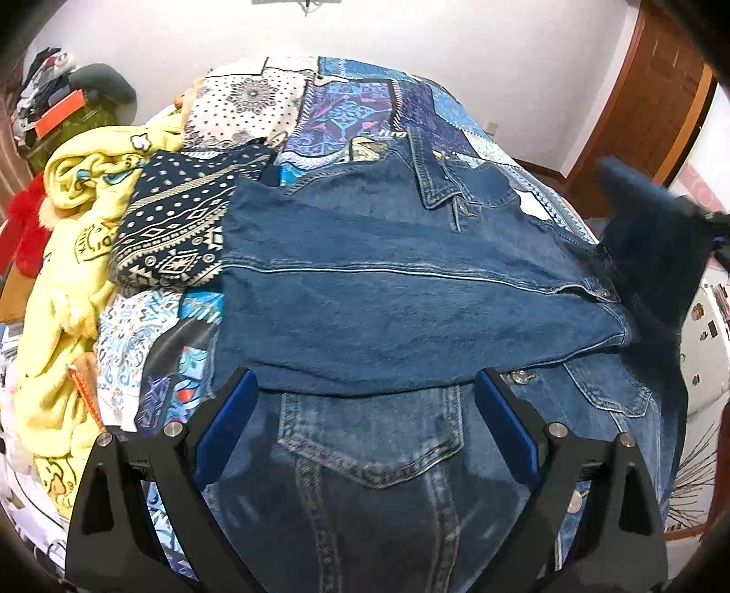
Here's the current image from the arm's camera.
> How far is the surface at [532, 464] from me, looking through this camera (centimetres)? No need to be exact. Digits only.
6
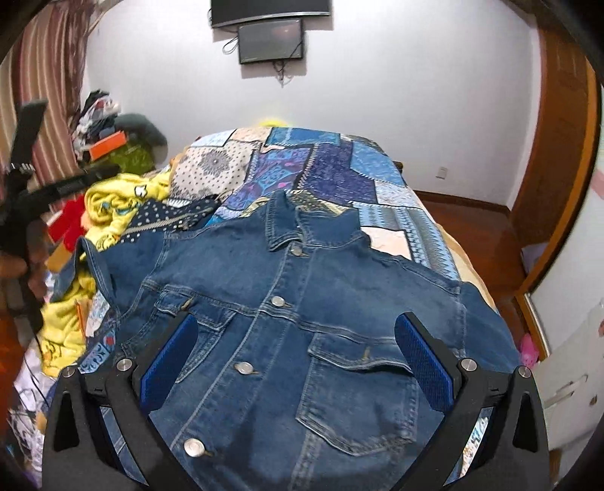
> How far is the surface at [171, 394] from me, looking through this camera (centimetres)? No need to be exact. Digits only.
18
